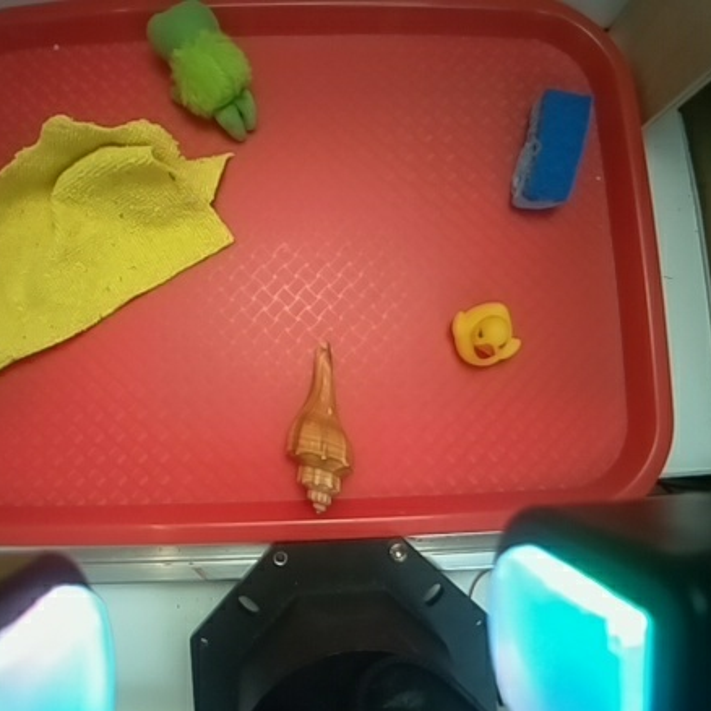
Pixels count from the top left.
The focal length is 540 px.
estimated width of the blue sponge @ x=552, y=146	1.3 in
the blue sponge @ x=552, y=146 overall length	2.7 in
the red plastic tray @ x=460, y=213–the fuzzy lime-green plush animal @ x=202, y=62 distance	6.7 in
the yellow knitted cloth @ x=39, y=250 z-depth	11.9 in
